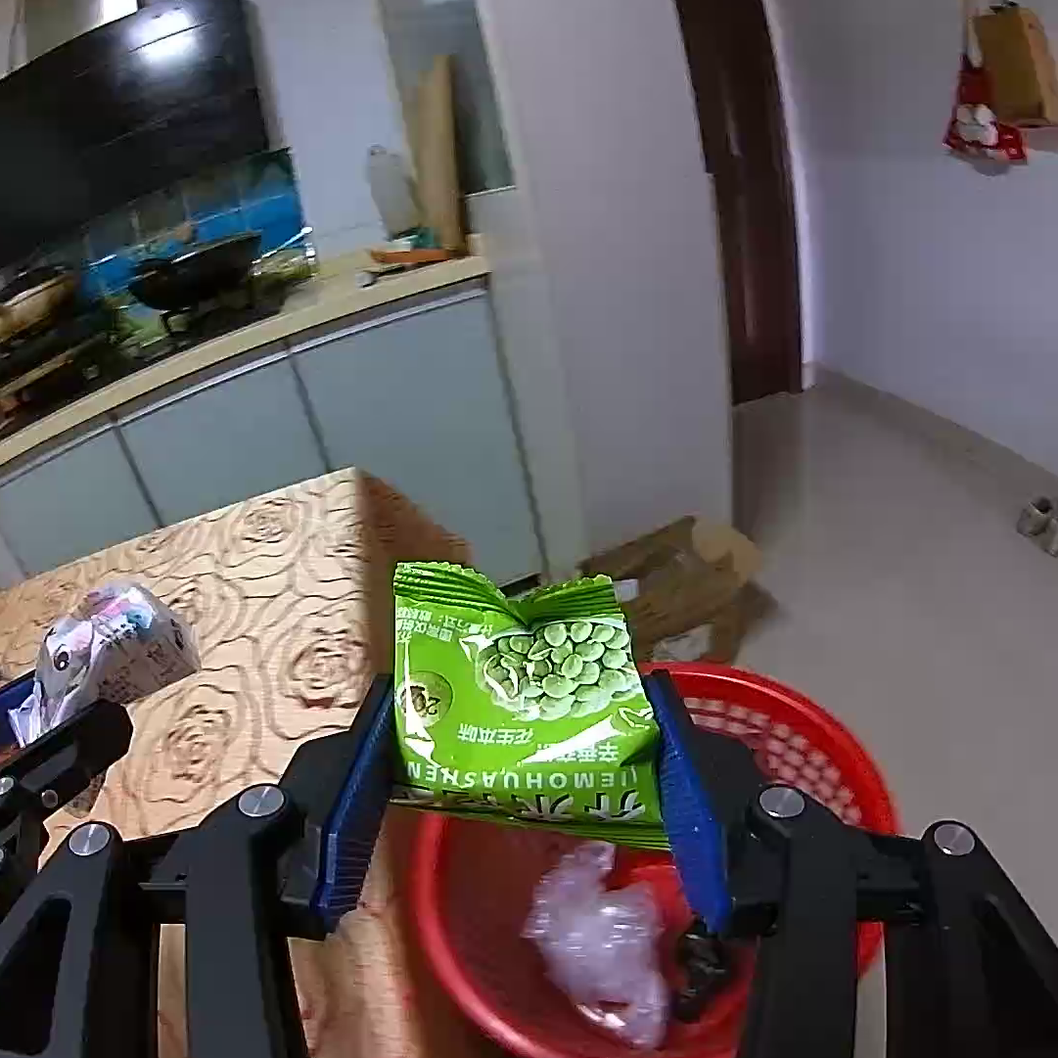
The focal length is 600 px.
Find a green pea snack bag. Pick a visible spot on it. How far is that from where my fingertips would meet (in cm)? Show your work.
Where the fingertips would meet: at (528, 707), depth ≈ 12.9 cm
Green pea snack bag: at (529, 692), depth ≈ 10.4 cm
Ahead = object depth - fingertip depth = 10.4 - 12.9 = -2.5 cm
Right of the fingertips ≈ 0.0 cm
Down from the fingertips ≈ -1.0 cm
Straight-line distance = √(ahead² + right² + down²) = √((-2.5)² + 0.0² + (-1.0)²) = 2.7 cm
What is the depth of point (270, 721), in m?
0.31
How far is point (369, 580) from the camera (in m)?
0.42
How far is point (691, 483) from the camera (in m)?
1.09
